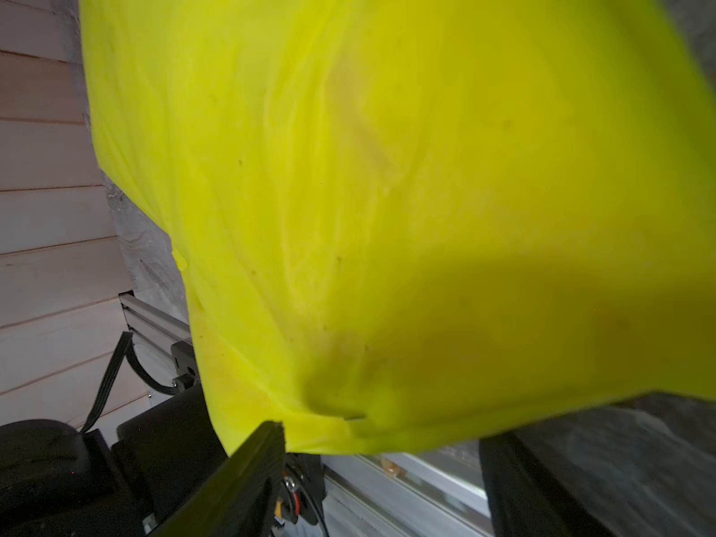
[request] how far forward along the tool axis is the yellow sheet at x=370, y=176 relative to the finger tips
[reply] ~11 mm
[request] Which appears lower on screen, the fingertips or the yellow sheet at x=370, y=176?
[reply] the fingertips
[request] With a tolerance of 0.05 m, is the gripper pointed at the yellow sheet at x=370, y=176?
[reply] no
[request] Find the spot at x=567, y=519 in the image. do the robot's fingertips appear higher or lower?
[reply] higher
